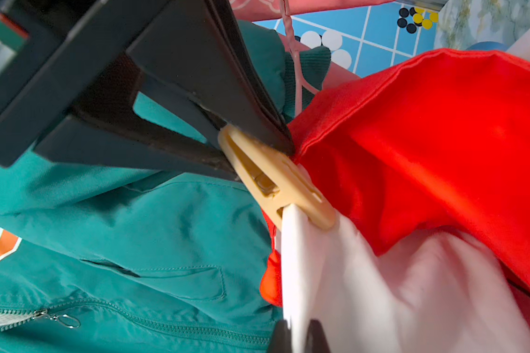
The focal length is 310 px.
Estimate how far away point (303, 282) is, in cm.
9.2
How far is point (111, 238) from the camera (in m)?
0.217
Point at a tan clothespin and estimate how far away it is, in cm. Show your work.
Pixel: (279, 183)
Edges: (253, 197), (295, 164)
Span in the image = √((295 − 253)² + (197 − 164)²) = 53 px
Real span ≈ 1.9 cm
Depth = focal length × real span ÷ span in the image = 310 × 1.9 ÷ 53 = 11.1 cm
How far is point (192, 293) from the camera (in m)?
0.227
